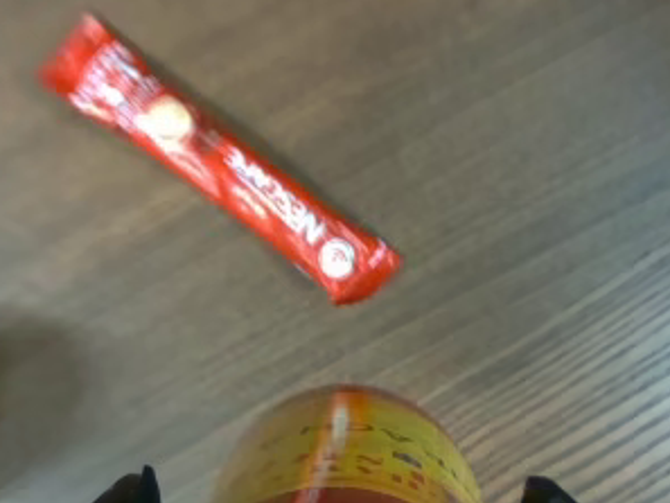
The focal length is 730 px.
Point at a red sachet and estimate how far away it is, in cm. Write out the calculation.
Pixel: (98, 73)
Opposite edges: (63, 46), (376, 288)
Apparent size = √((376 - 63)² + (288 - 46)²) = 396 px
Actual size ≈ 15.2 cm
Distance from the camera = focal length × actual size / apparent size = 730 × 15.2 / 396 = 28.0 cm
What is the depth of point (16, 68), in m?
0.284
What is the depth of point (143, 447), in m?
0.295
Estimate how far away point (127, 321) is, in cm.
29.3
